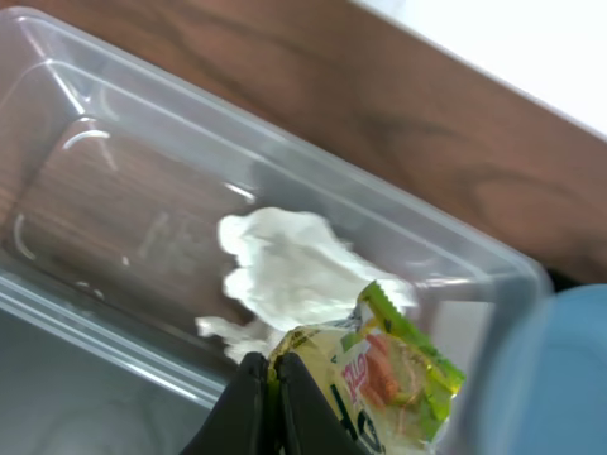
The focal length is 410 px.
Is the surface at (187, 322) less than 100 mm from the camera?
[1] Yes [2] No
Answer: 2
Depth to the surface at (199, 368), please.
[1] 87 mm [2] 265 mm [3] 50 mm [4] 152 mm
Answer: 2
Which is farther from the spot the photo was taken from, the surface at (239, 175) or the surface at (240, 398)?
[1] the surface at (239, 175) [2] the surface at (240, 398)
Answer: 1
Give me the range from the camera to the surface at (563, 437).
[1] 315 mm [2] 527 mm
Answer: 1
Less than 200 mm from the camera: is that where the surface at (463, 285) is?
[1] No [2] Yes
Answer: 1
Can you measure the surface at (240, 398) to the surface at (320, 254)?
[1] 192 mm [2] 357 mm [3] 665 mm
Answer: 1
